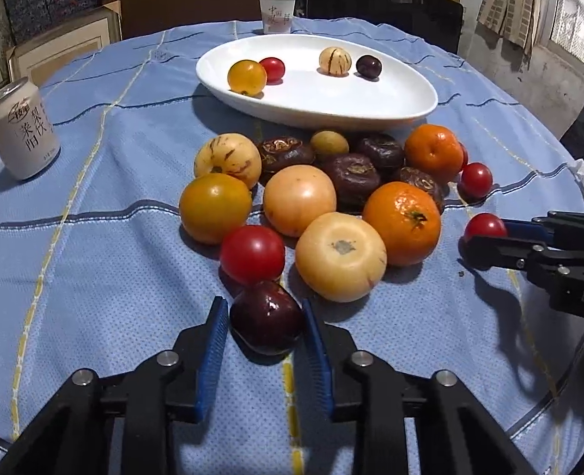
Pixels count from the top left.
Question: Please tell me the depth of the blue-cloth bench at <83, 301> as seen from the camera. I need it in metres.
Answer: Looks like 0.123 metres.

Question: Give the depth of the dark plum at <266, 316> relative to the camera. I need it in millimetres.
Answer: About 111 millimetres.

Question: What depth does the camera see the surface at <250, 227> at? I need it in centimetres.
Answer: 13.5 centimetres from the camera.

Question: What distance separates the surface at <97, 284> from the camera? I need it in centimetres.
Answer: I'd estimate 13.1 centimetres.

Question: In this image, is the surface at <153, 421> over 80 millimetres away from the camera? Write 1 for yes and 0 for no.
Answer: 0

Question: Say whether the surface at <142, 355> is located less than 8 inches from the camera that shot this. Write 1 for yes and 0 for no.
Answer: 1

